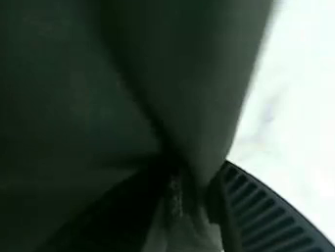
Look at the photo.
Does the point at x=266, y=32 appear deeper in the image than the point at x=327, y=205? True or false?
False.
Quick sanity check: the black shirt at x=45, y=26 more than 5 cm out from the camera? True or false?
True.
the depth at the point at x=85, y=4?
About 12.1 cm from the camera.
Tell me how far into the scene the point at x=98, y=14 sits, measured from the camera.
Its depth is about 12.2 cm.
